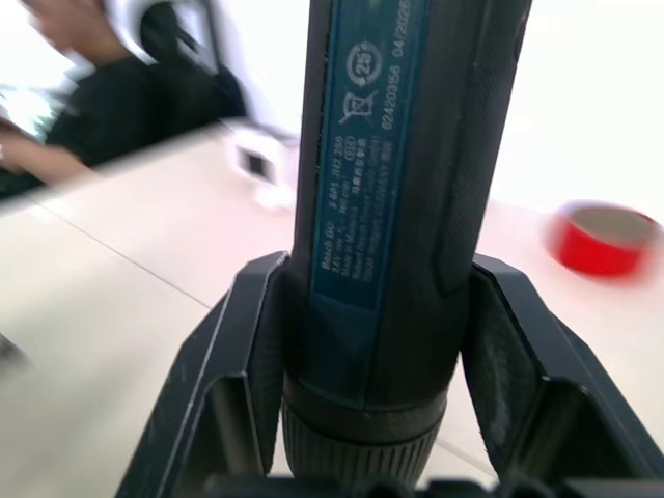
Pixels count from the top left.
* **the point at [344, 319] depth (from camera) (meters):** 0.072
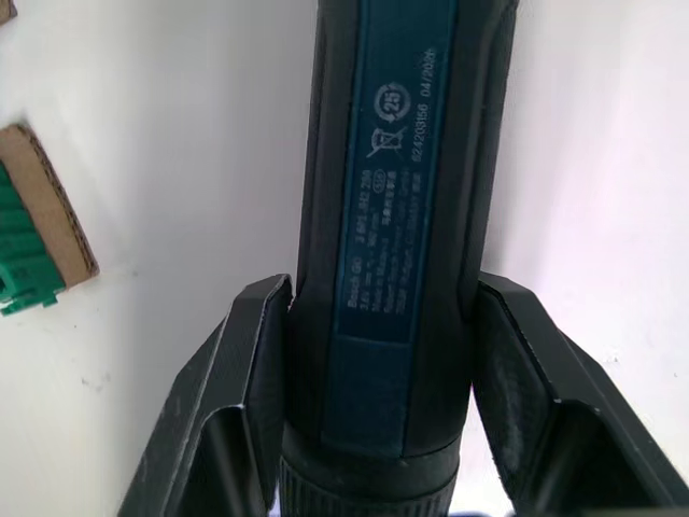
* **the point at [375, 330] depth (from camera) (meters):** 0.073
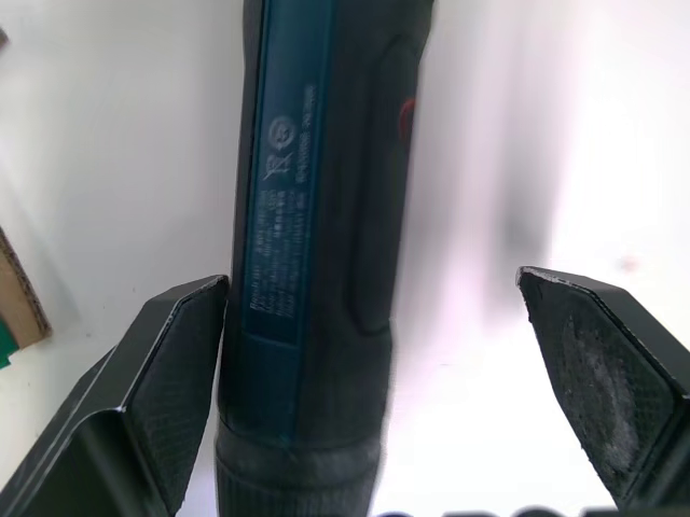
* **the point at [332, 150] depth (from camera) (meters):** 0.075
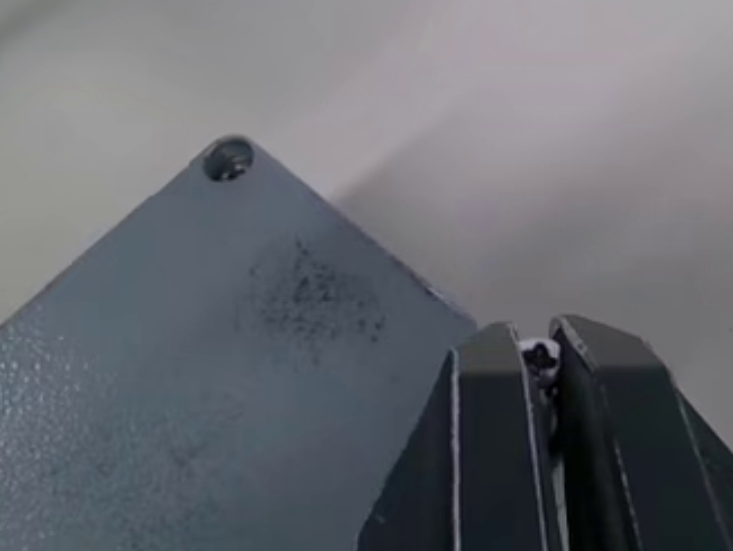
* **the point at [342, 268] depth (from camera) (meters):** 0.123
